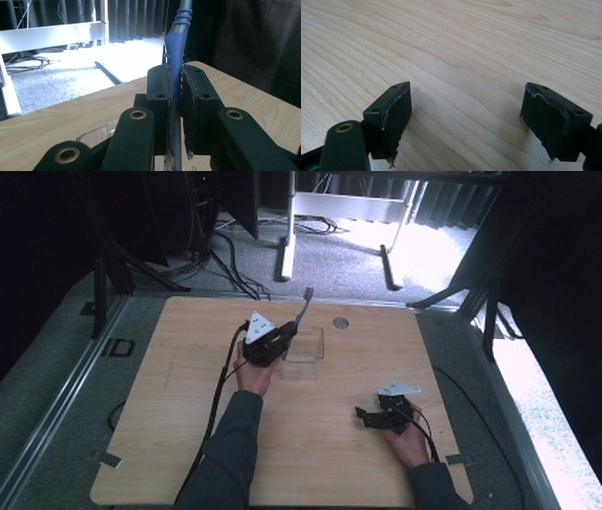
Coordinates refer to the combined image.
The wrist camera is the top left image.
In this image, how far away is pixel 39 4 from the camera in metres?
1.591

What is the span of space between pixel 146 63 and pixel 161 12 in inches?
36.86

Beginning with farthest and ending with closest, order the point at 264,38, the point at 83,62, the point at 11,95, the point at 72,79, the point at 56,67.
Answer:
the point at 83,62
the point at 56,67
the point at 72,79
the point at 11,95
the point at 264,38

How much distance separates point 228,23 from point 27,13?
1.505 meters

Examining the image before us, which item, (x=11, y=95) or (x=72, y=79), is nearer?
(x=11, y=95)

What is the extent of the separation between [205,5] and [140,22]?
1165 mm

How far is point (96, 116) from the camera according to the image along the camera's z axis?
0.355 metres

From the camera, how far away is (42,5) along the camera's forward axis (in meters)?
1.594

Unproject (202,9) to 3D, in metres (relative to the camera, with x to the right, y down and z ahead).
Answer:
(0.374, -0.550, 1.442)

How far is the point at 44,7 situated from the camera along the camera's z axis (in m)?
1.620

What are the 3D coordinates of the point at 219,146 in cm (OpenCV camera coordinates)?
(2.5, 2.1, 7.3)

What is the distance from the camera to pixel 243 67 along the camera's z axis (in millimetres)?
1400

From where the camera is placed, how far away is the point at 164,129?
83mm

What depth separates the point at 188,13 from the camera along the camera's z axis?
0.355 feet

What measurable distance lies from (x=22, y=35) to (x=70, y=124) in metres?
1.310

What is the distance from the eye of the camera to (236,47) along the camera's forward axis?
1402 millimetres

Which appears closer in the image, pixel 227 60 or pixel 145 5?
pixel 227 60

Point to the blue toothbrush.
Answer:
[177,43]
